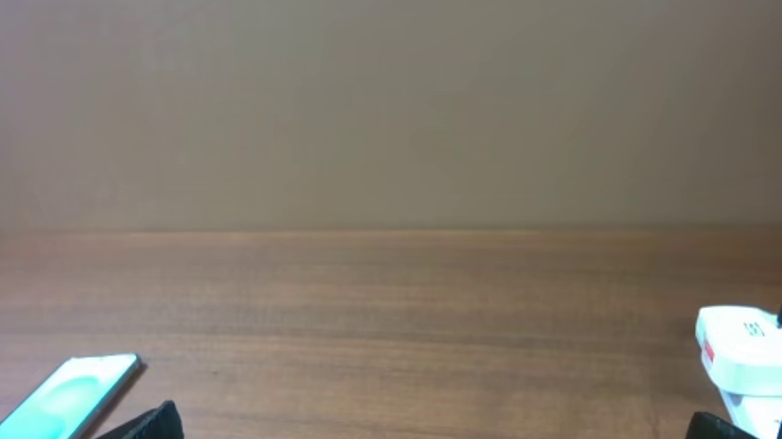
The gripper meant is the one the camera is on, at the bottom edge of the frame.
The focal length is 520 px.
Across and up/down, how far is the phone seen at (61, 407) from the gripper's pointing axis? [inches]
left: 11.0 inches; down: 7.8 inches
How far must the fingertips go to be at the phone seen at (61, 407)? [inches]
about 16.2 inches
